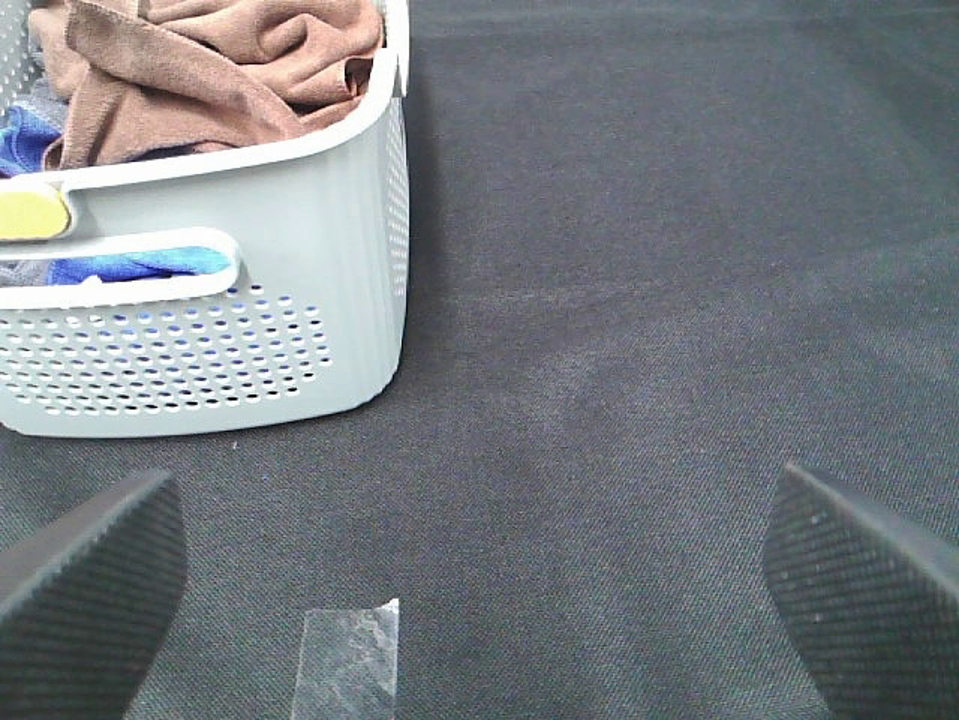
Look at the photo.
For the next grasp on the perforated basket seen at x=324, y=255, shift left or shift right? left
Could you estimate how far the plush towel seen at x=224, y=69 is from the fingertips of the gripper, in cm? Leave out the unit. 39.9
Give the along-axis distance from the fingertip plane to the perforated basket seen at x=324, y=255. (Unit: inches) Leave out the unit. 8.3
